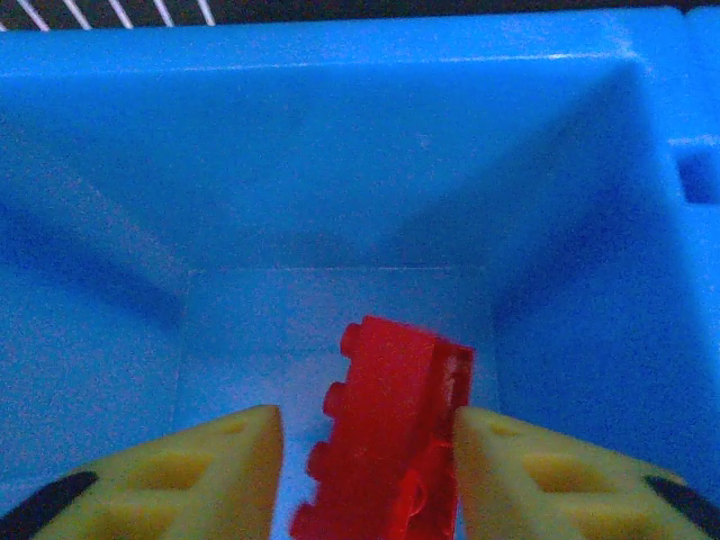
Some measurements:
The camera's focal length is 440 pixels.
A string stretched from point (486,389) to point (79,461) would measure 0.131m.
Point (171,325) sits 0.165m from the camera.
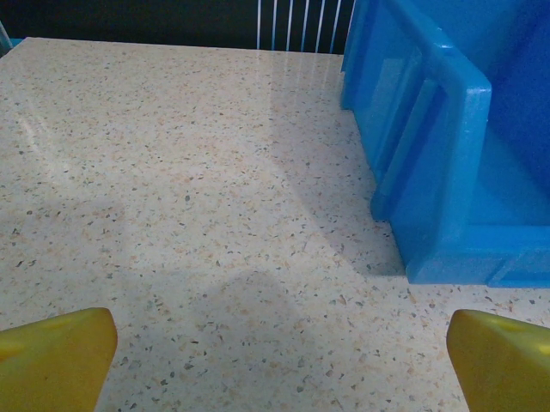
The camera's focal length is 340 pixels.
A string stretched from point (220,50) to point (192,357) would measure 0.344m.
Point (496,155) sits 0.281m from the camera.
